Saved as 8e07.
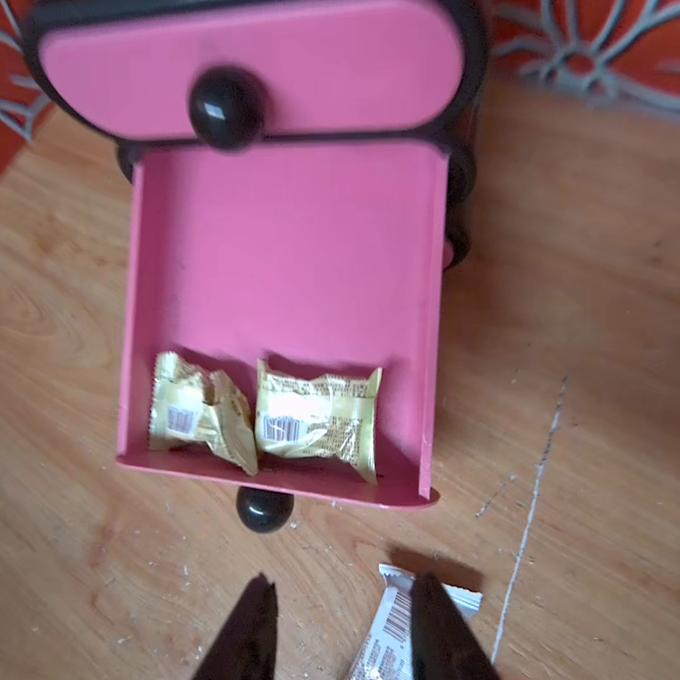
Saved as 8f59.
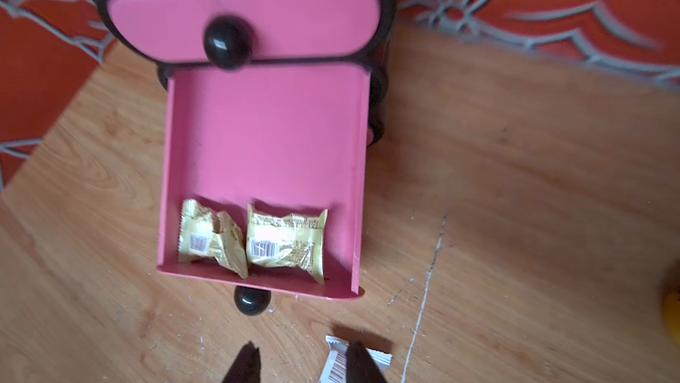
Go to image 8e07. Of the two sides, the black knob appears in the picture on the left.
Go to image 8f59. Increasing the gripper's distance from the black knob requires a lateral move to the right.
